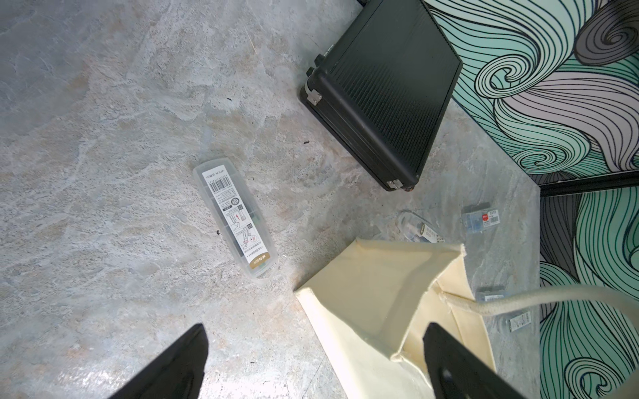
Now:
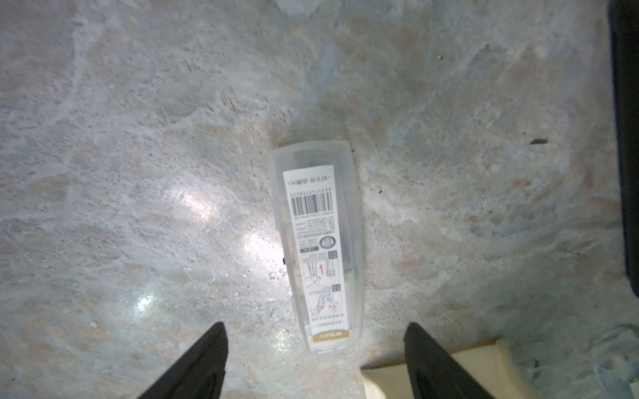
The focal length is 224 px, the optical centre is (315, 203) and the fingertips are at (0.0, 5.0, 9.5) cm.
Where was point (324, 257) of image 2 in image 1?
[236, 210]
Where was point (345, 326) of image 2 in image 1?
[265, 249]
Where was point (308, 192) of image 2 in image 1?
[216, 179]
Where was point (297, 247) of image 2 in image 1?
[221, 208]
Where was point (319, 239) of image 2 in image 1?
[230, 201]
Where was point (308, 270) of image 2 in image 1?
[230, 220]
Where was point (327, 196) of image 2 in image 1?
[226, 178]
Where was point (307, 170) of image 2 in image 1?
[213, 169]
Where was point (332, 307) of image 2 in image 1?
[252, 239]
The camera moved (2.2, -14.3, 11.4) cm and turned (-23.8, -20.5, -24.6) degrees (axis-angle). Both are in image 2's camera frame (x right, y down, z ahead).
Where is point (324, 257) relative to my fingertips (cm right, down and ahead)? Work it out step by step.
Match in image 1: (236, 210)
Lens distortion: small
Corrected for the turn = (236, 210) rotated by (23.8, 20.5, 24.6) degrees = (340, 98)
Disparity in y = 98 - 257 = -159 px
Pixels from centre = 98 - 203 = -105 px
Depth = (focal length · move down - pixels from centre · move ahead) / disparity = (224 · (-14.3) - (-105) · 11.4) / (-159) = (-3203.2 - (-1197)) / (-159) = -2006.2 / (-159) = 12.6 cm
Right of the camera ≈ 0.5 cm
Down from the camera ≈ 2.8 cm
Offset = (right, down, depth) - fingertips = (0.5, 2.8, 12.6) - (0.0, 5.0, 9.5) = (0.5, -2.2, 3.1) cm
Between the fingers? no
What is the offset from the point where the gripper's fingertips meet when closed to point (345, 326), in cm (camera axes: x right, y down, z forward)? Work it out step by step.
Match in image 1: (265, 249)
Lens distortion: small
Corrected for the turn = (265, 249) rotated by (23.8, 20.5, 24.6) degrees = (350, 149)
Disparity in y = 149 - 326 = -177 px
Pixels from centre = 149 - 203 = -54 px
Depth = (focal length · move down - pixels from centre · move ahead) / disparity = (224 · (-14.3) - (-54) · 11.4) / (-177) = (-3203.2 - (-615.6)) / (-177) = -2587.6 / (-177) = 14.6 cm
Right of the camera ≈ 2.0 cm
Down from the camera ≈ 7.5 cm
Offset = (right, down, depth) - fingertips = (2.0, 7.5, 14.6) - (0.0, 5.0, 9.5) = (2.0, 2.5, 5.1) cm
Between the fingers? no
